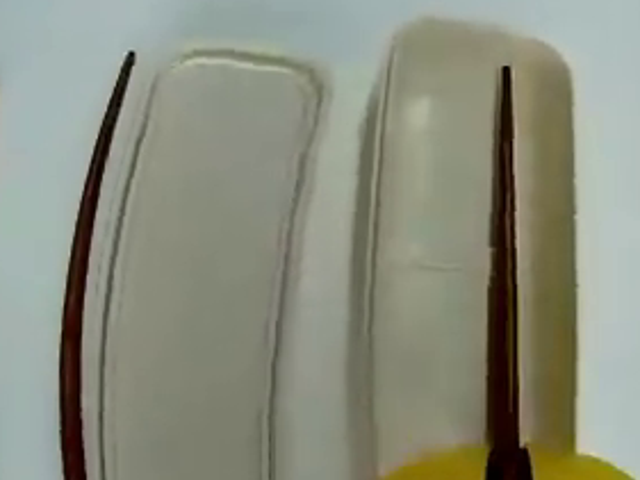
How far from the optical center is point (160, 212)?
0.132 m

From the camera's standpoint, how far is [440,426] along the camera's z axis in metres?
0.117

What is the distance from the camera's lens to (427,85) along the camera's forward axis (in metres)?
0.134

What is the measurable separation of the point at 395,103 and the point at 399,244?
0.135 ft

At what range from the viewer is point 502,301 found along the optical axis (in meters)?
0.121

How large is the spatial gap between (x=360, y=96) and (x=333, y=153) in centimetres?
2.0

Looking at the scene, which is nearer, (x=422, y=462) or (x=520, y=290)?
(x=422, y=462)

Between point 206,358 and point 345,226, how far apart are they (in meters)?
0.052

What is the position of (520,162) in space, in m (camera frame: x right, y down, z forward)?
(0.056, -0.023, 0.127)

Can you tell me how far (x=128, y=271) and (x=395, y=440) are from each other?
0.280 feet

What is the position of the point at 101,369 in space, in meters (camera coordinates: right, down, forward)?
(-0.066, 0.035, 0.125)

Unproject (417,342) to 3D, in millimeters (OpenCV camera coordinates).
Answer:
(25, 27, 122)

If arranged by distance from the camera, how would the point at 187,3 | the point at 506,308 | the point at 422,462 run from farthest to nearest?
the point at 187,3 > the point at 506,308 > the point at 422,462

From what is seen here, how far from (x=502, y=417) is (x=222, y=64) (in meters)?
0.129

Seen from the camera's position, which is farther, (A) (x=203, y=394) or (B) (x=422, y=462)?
(A) (x=203, y=394)

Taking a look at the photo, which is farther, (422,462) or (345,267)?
(345,267)

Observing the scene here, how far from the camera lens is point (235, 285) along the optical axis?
129 mm

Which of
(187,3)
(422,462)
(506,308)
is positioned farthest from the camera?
(187,3)

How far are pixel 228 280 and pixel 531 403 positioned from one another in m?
0.088

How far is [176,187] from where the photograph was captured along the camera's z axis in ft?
0.438

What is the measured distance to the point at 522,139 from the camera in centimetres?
12.9

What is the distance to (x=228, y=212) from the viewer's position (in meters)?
0.132

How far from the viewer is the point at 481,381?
0.118 m
